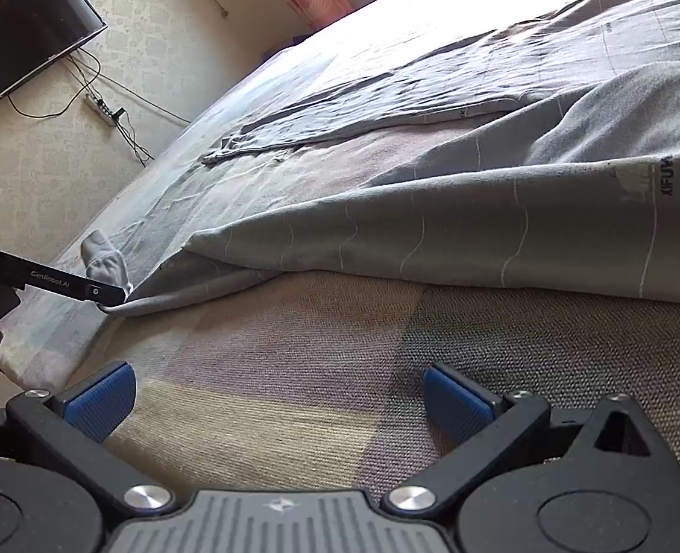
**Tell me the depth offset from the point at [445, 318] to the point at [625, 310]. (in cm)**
about -5 cm

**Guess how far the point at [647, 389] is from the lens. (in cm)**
about 10 cm

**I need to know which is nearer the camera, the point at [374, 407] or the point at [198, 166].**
the point at [374, 407]

